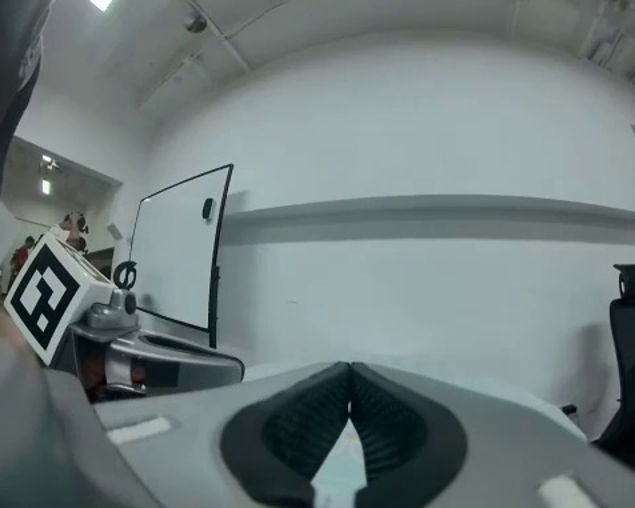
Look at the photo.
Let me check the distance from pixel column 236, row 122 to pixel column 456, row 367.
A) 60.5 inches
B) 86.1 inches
B)
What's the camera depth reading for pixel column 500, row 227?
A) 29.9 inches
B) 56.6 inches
A)
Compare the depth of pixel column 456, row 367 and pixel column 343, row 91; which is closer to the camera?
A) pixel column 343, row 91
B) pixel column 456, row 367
B)
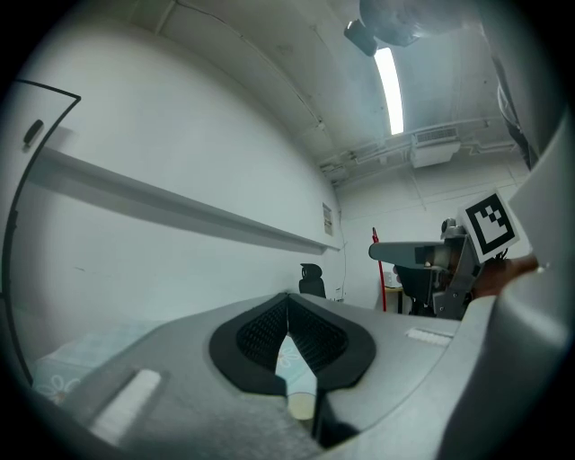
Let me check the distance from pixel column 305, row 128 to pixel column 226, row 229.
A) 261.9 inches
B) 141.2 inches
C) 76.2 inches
C)
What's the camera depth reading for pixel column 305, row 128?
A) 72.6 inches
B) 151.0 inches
A)
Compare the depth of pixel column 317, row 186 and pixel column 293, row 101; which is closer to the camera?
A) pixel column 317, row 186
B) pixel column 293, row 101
B)
